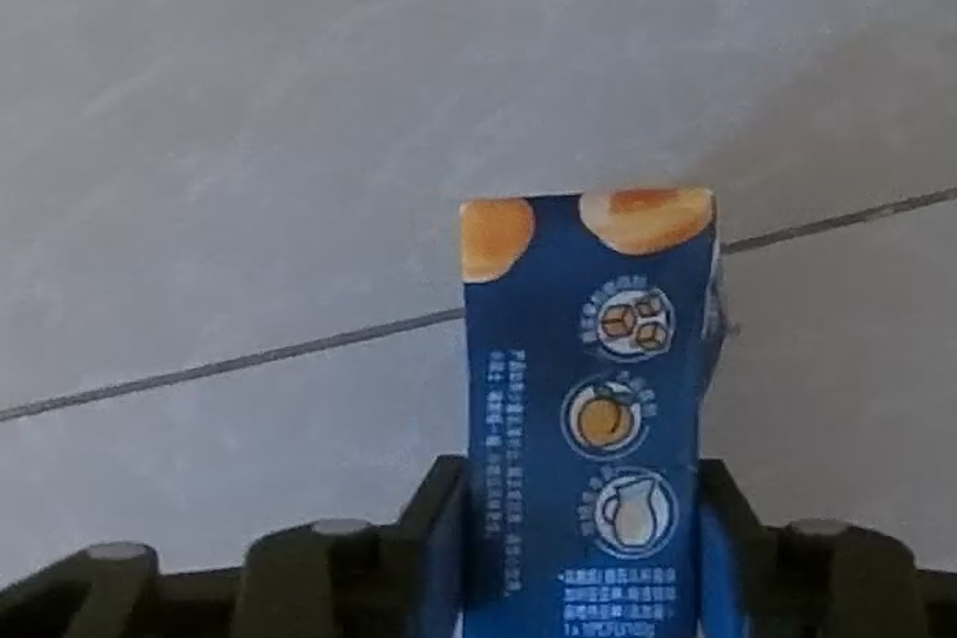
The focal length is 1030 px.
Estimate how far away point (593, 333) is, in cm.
13.8
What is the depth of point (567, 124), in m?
0.220
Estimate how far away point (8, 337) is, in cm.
19.5
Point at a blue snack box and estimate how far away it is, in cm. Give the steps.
Location: (590, 299)
Edges: (470, 477), (693, 477)
Apparent size = 693 - 470 = 223 px
Physical size ≈ 3.0 cm
Depth = focal length × physical size / apparent size = 1030 × 3.0 / 223 = 13.9 cm
